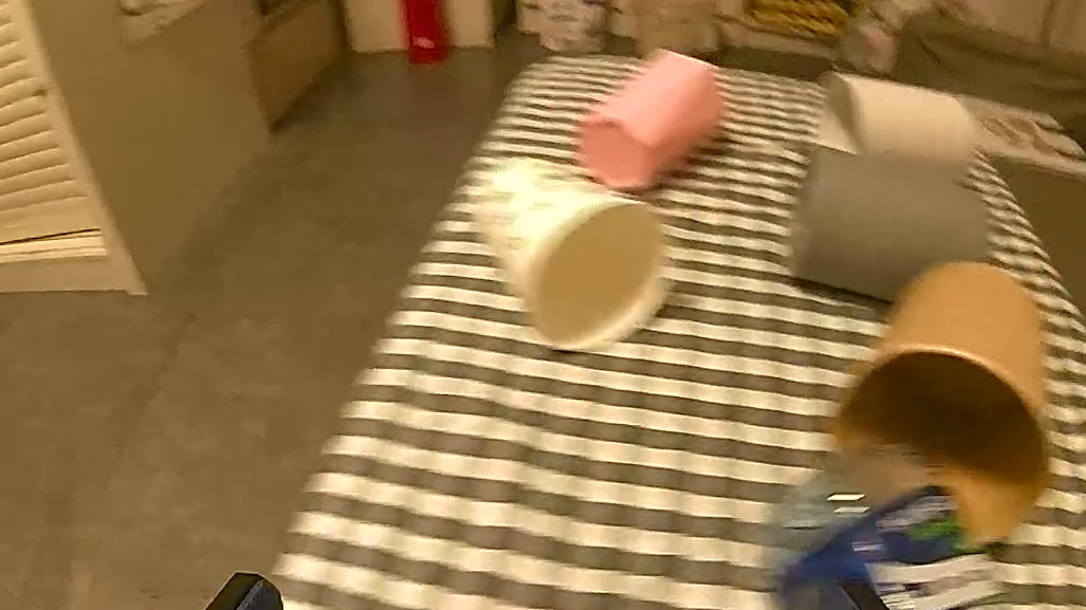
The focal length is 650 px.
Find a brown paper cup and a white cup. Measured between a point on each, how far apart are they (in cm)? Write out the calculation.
Brown paper cup: pixel (950, 386), depth ≈ 24.7 cm
White cup: pixel (580, 253), depth ≈ 25.4 cm
Gap in the image plane ≈ 17.2 cm
Depth gap = 25.4 - 24.7 = 0.7 cm
Straight-line distance = √(gap in the image plane² + depth gap²) = √(17.2² + 0.7²) = 17.2 cm
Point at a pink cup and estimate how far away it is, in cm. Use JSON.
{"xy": [667, 110], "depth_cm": 34.4}
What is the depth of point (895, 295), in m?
0.286
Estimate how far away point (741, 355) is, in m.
0.283
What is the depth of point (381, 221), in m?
1.211
